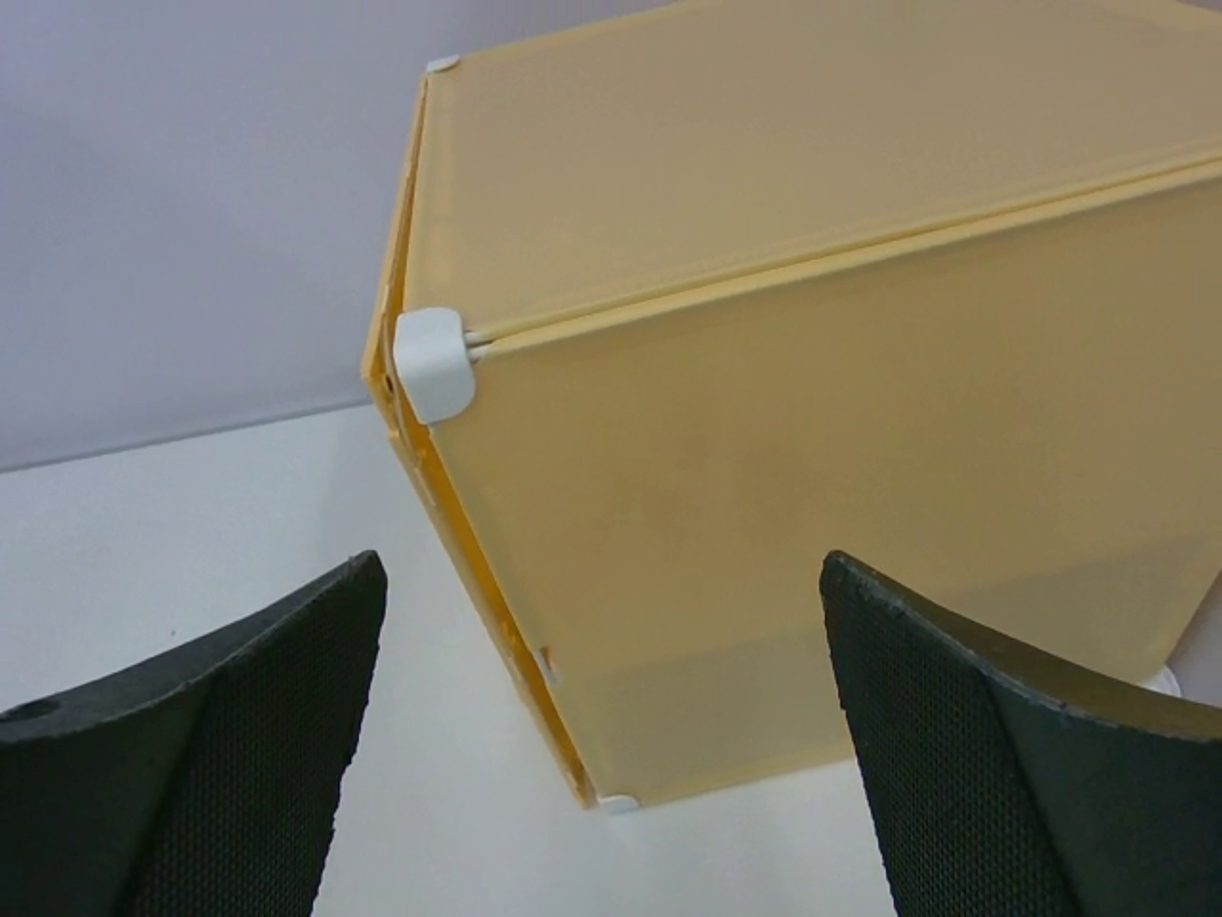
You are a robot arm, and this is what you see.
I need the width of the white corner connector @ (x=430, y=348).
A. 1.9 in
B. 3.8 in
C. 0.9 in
C. 0.9 in
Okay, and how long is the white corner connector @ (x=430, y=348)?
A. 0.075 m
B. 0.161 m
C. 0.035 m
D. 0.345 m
C. 0.035 m
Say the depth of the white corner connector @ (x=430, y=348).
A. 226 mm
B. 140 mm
A. 226 mm
